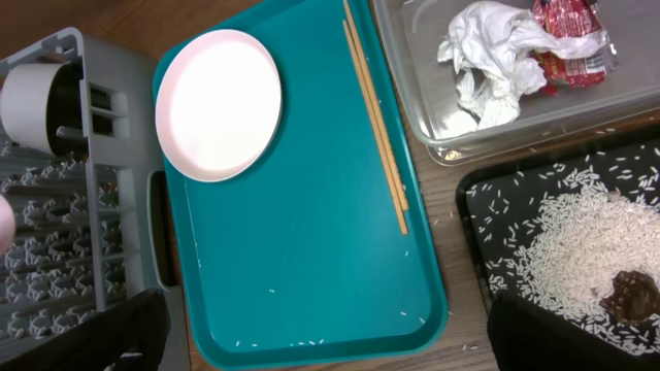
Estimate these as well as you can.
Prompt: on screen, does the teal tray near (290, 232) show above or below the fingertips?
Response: Above

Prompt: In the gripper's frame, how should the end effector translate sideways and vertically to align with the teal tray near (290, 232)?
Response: 0.044 m to the left, 0.138 m down

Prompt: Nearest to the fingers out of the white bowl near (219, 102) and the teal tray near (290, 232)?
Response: The teal tray

